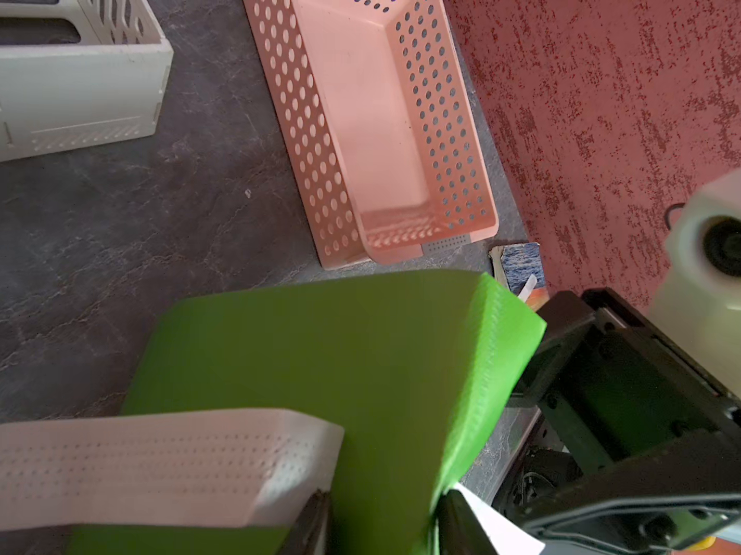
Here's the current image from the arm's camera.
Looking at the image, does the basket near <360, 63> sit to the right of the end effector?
no

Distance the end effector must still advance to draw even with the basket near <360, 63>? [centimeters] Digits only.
42.5

